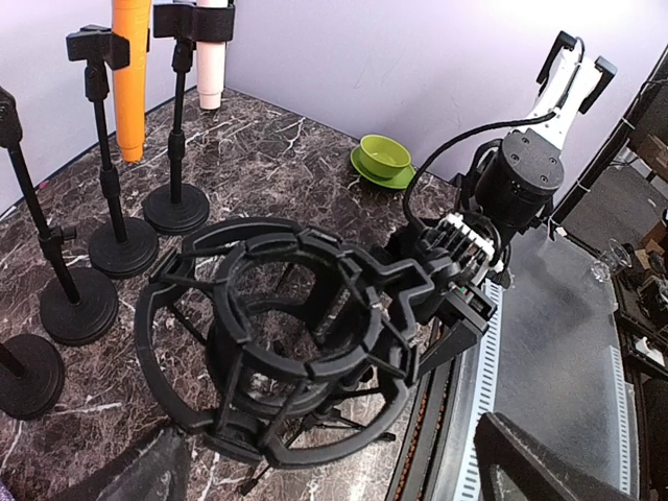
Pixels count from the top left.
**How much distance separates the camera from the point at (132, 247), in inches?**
around 17.9 in

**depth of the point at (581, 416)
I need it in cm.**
around 47.1 cm

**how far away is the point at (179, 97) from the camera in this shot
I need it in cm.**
around 39.0 cm

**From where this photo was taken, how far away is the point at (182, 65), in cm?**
around 35.6 cm

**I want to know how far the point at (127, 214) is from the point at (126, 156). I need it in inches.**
around 8.2 in

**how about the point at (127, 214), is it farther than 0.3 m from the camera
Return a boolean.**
true

